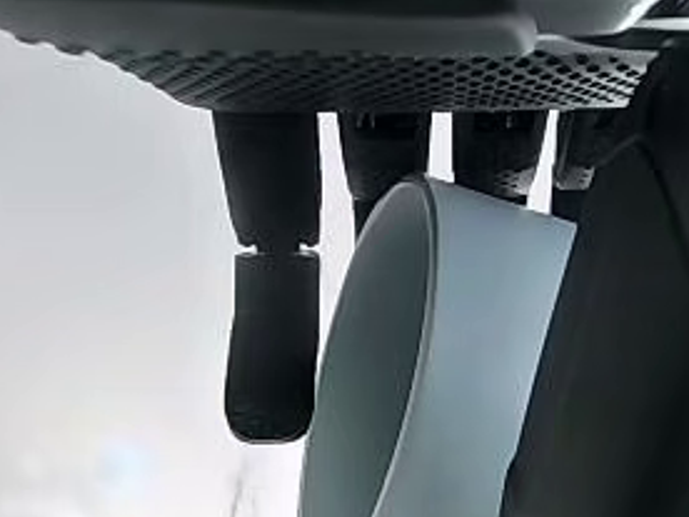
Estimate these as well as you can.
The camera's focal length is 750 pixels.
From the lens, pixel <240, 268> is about 0.162 metres away.
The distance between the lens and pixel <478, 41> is 0.064 metres.
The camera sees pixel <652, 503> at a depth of 0.070 metres.
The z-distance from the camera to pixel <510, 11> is 0.059 metres.
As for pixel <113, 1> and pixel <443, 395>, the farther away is pixel <443, 395>.
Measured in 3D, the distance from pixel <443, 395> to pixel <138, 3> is 0.073 metres.
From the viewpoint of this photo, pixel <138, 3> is 0.066 metres away.
